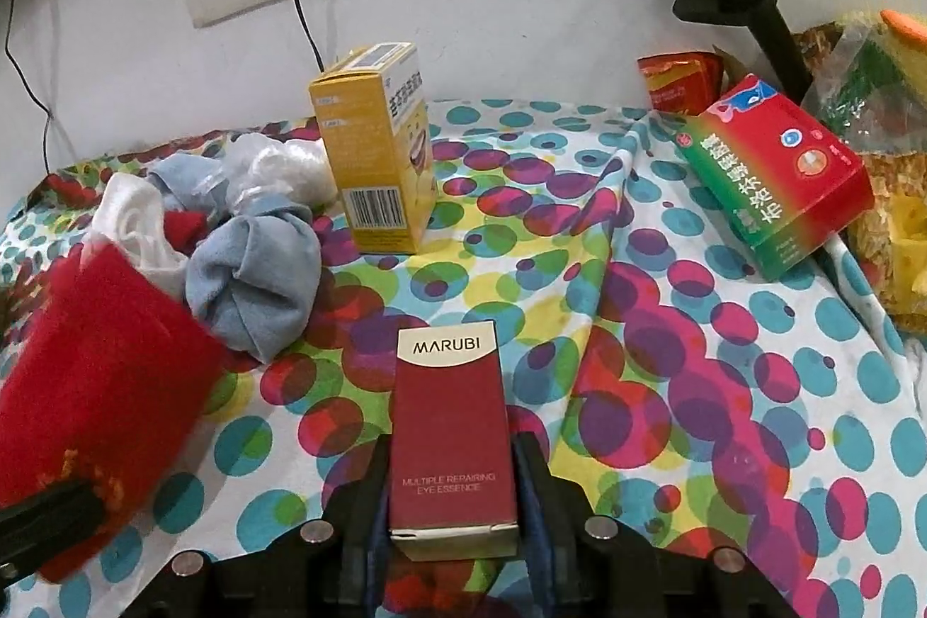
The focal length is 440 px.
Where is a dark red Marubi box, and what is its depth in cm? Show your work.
Location: (451, 458)
Edges: (391, 446), (509, 437)
Span in the image = √((509 − 391)² + (446 − 437)²) = 118 px
Physical span ≈ 2.8 cm
Depth = focal length × physical span / span in the image = 440 × 2.8 / 118 = 10.4 cm
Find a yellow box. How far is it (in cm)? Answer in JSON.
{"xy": [368, 103], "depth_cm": 14.0}
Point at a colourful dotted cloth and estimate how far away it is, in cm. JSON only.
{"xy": [714, 404], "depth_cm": 13.1}
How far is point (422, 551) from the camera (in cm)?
9.6
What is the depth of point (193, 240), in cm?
18.6
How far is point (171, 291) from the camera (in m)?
0.148
